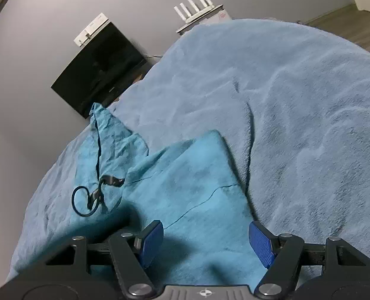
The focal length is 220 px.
Behind the teal garment seen at column 192, row 185, at a greater camera distance, sits the white router seen at column 198, row 14, by 1342 mm.
Behind the spot at pixel column 273, row 160, at a greater camera distance, sits the black drawstring seen at column 96, row 196, by 208 mm.
Behind the blue fleece blanket seen at column 337, row 119, at a greater camera distance, sits the spot at pixel column 55, row 142, by 1999 mm.
The distance from the black monitor seen at column 100, row 69 to the teal garment seen at column 192, row 185 is 1868 mm.
